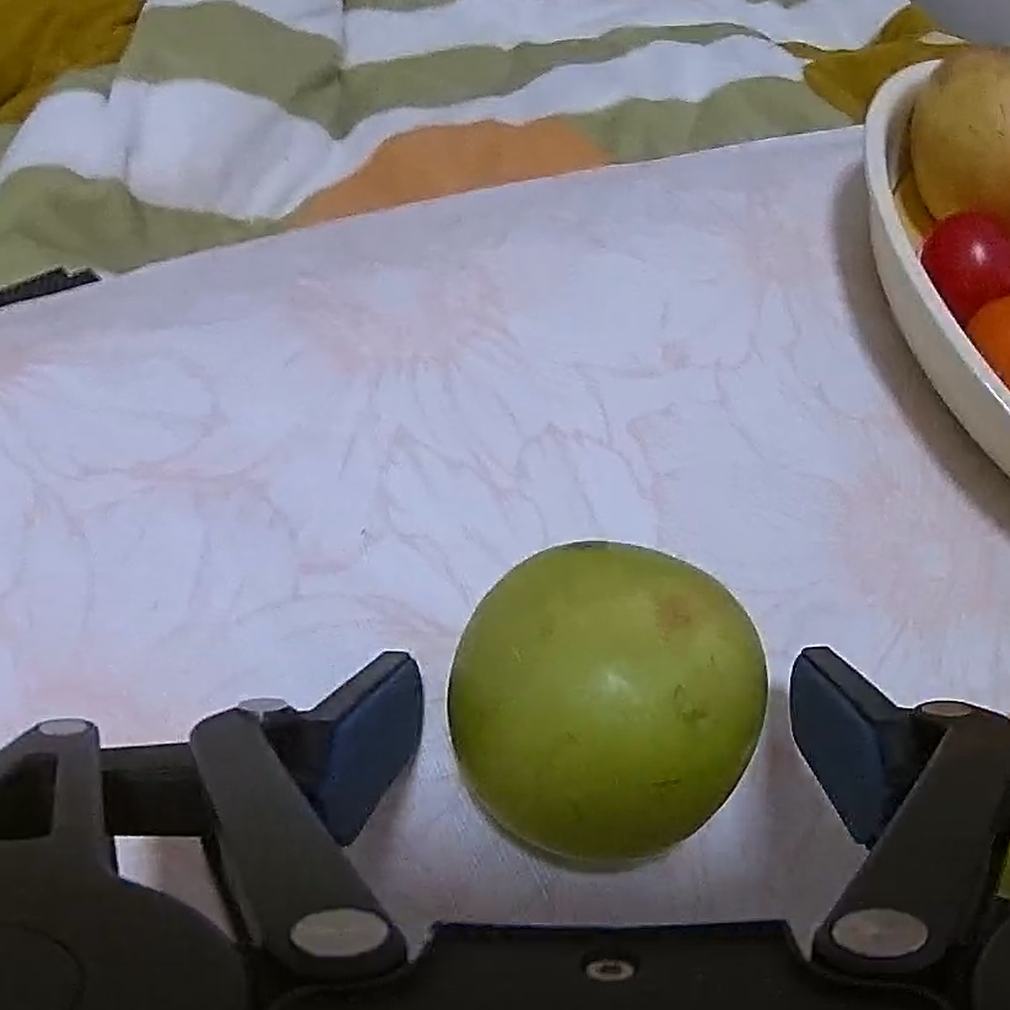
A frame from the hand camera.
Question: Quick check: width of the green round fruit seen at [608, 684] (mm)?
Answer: 49 mm

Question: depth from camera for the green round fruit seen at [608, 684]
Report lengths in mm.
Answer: 129 mm

